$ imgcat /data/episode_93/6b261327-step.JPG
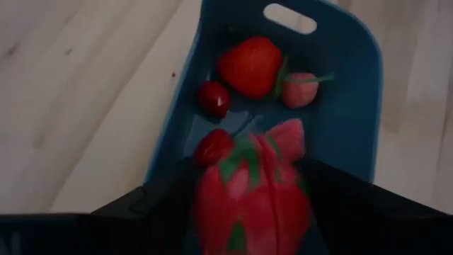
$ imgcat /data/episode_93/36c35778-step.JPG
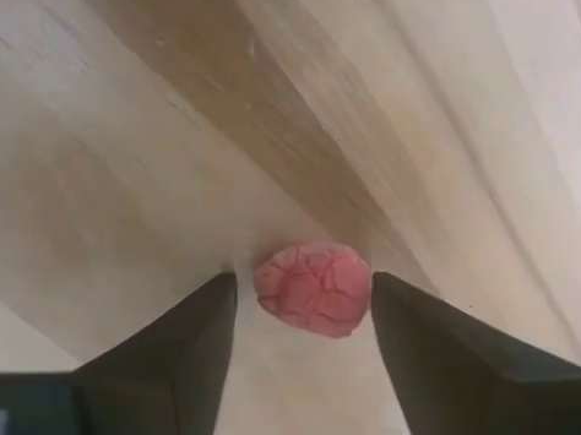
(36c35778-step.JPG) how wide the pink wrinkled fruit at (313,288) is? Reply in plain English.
That'd be about 28 millimeters.
